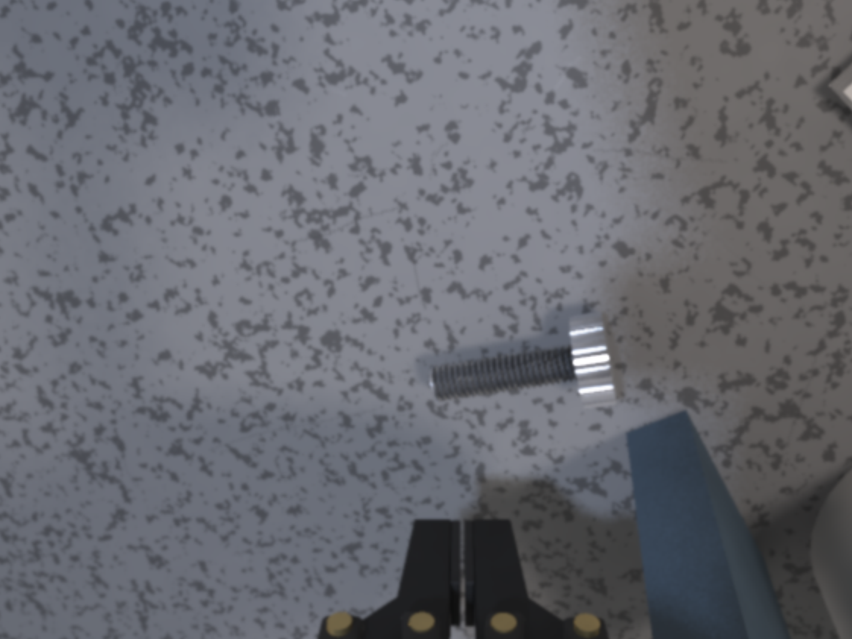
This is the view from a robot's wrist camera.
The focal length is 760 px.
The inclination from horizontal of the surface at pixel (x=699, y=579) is 90 deg.
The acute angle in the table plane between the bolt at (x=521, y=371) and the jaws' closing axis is 13 deg.
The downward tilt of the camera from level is 64 deg.
